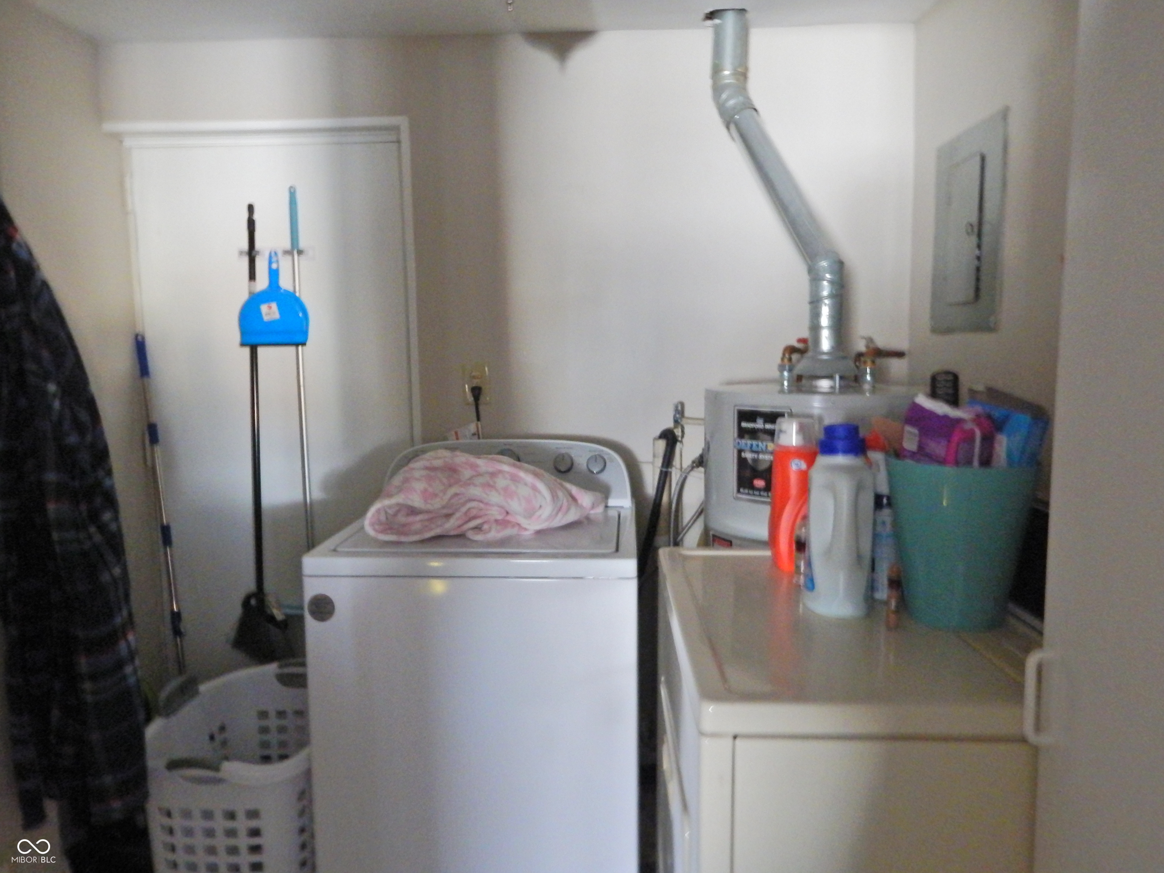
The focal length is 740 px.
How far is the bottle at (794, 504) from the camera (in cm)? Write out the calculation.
Edges: (799, 416), (785, 572)
True size ~ 30.0 cm
Size in the image = sqrt((799 - 785)**2 + (572 - 416)**2) = 157 px
Depth = focal length * true size / size in the image = 740 * 30.0 / 157 = 141.4 cm
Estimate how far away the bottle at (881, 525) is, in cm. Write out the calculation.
Edges: (876, 430), (884, 601)
True size ~ 29.1 cm
Size in the image = sqrt((884 - 876)**2 + (601 - 430)**2) = 171 px
Depth = focal length * true size / size in the image = 740 * 29.1 / 171 = 125.9 cm
